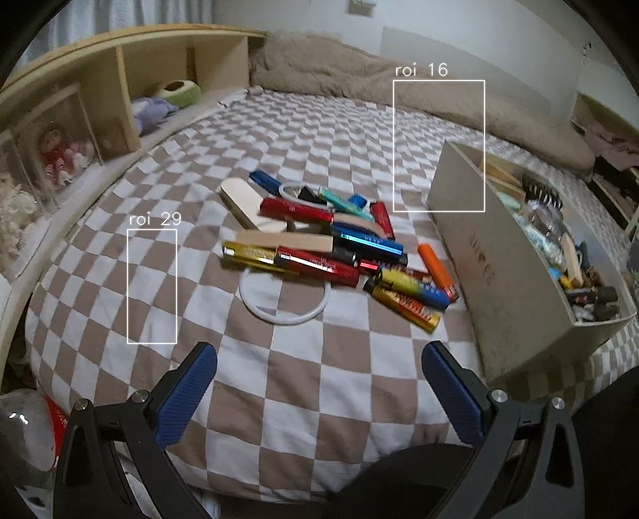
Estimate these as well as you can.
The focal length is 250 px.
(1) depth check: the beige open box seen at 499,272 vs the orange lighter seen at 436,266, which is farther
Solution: orange lighter
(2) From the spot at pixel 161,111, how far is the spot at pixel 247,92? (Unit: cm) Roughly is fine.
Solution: 39
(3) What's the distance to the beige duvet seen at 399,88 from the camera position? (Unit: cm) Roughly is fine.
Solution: 76
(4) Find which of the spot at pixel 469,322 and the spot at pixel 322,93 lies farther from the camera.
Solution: spot at pixel 322,93
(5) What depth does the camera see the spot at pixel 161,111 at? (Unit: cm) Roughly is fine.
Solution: 40
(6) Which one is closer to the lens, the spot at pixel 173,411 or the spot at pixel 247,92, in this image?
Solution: spot at pixel 173,411
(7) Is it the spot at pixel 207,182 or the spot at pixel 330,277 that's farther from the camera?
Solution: spot at pixel 207,182
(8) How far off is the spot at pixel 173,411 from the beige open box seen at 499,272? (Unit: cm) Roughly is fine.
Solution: 26
